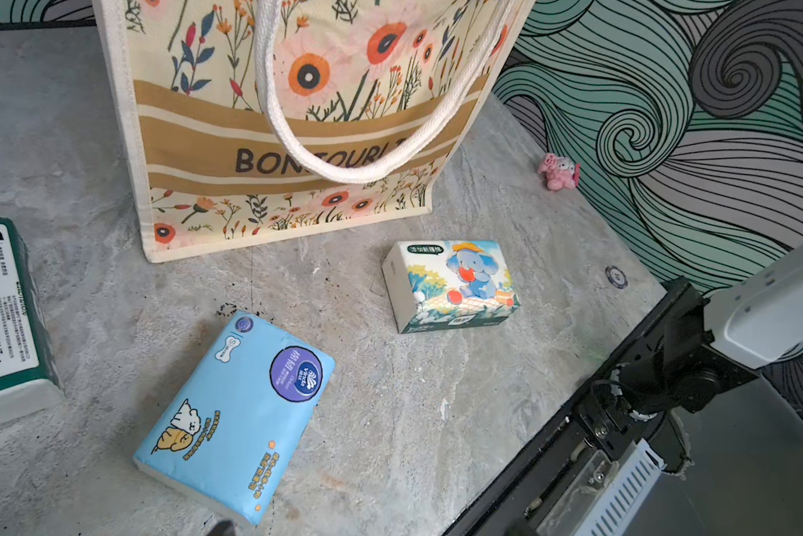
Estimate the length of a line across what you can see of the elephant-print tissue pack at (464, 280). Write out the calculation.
Physical size ~ 14.7 cm
Opposite edges: (388, 289), (511, 276)
Size in the image = sqrt((511 - 388)**2 + (289 - 276)**2) = 124 px
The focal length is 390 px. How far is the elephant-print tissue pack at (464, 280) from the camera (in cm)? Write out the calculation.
Depth = focal length * physical size / size in the image = 390 * 14.7 / 124 = 46.2 cm
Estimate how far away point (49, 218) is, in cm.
38.5
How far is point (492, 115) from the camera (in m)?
0.727
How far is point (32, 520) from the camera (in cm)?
28.7
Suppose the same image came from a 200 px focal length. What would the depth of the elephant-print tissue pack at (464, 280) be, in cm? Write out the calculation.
Depth = focal length * physical size / size in the image = 200 * 14.7 / 124 = 23.7 cm
